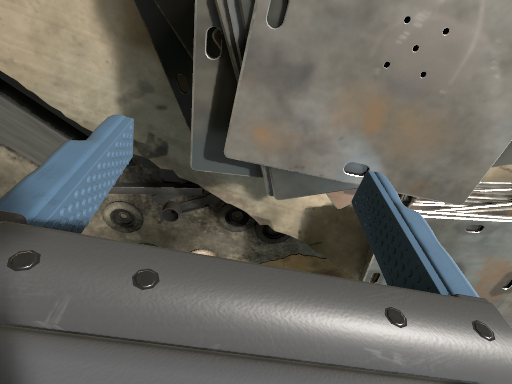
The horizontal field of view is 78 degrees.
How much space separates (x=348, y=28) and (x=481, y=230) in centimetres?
36.3

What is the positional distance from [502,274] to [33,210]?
60.9cm

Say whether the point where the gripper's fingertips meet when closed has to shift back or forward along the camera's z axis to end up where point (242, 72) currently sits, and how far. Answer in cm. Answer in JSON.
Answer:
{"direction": "forward", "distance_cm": 9.4}

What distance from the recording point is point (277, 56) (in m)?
0.240

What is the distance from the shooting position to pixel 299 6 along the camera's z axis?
0.221 m

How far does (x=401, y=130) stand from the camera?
0.276 metres

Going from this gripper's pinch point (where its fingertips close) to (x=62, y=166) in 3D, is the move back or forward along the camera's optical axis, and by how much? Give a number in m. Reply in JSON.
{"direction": "back", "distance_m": 0.054}

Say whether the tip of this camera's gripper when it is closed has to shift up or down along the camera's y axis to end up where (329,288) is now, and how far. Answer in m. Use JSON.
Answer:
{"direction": "down", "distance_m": 0.034}

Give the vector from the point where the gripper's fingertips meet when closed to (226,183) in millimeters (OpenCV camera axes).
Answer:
(-49, -1, 391)

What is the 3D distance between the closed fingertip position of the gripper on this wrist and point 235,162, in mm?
175

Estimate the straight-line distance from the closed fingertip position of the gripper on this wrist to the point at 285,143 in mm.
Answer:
135

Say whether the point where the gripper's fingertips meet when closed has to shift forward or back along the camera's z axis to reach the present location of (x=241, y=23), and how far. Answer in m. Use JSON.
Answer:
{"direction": "forward", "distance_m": 0.085}

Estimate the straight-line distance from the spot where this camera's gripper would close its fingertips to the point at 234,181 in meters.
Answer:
0.391

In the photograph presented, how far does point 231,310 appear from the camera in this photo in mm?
57

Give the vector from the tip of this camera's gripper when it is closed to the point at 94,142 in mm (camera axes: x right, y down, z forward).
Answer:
(-56, -4, -39)

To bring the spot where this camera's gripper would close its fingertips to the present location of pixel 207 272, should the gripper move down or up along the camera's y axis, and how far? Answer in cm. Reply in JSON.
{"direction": "down", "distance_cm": 3.0}

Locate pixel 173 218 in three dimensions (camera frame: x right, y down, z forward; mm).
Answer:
(-198, 63, 756)

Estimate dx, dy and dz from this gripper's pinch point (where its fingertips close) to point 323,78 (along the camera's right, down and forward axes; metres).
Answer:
(0.055, -0.076, 0.097)

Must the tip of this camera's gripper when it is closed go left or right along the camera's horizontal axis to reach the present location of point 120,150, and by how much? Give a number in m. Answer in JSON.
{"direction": "left", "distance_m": 0.053}
